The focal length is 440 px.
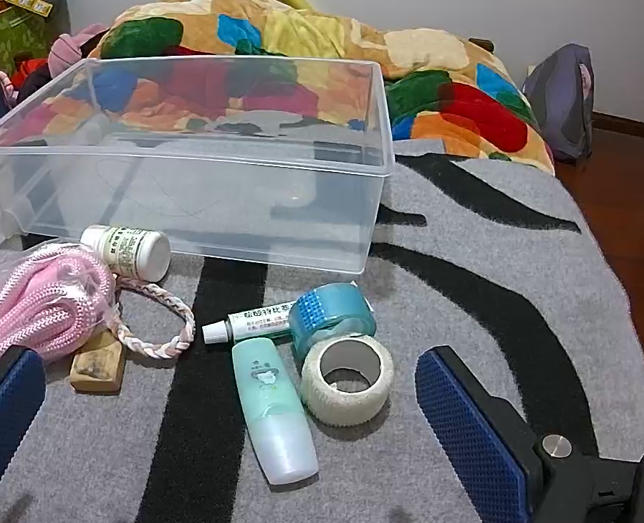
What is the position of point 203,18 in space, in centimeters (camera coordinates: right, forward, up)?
(-21.3, 74.4, 47.1)

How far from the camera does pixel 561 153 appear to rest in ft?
5.038

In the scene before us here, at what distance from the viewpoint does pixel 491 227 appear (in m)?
0.291

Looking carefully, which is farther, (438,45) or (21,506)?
(438,45)

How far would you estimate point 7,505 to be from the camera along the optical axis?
13.5cm

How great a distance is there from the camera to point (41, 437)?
16.3cm

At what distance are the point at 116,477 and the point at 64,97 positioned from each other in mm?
294

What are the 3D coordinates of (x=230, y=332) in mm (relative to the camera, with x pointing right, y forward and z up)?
(-43, 207, -34)

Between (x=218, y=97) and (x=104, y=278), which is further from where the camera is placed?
(x=218, y=97)

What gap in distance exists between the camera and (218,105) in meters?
0.342

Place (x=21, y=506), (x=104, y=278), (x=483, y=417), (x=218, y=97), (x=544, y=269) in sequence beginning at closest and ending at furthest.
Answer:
1. (x=483, y=417)
2. (x=21, y=506)
3. (x=104, y=278)
4. (x=544, y=269)
5. (x=218, y=97)

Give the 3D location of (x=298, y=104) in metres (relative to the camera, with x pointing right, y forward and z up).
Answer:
(-0.016, 0.340, 0.125)

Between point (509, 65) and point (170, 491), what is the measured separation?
1.975 meters

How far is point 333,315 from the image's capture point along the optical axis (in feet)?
0.624

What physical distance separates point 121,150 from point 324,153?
0.179 meters

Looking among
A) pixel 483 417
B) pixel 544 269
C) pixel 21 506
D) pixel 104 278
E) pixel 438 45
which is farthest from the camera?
pixel 438 45

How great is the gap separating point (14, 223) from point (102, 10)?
69.76 inches

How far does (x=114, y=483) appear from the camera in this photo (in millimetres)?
155

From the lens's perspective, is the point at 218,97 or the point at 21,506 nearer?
the point at 21,506

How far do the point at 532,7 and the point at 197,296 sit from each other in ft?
6.147

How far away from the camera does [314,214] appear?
0.226m

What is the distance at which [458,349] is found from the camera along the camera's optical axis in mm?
219

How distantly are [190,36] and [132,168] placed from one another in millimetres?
642
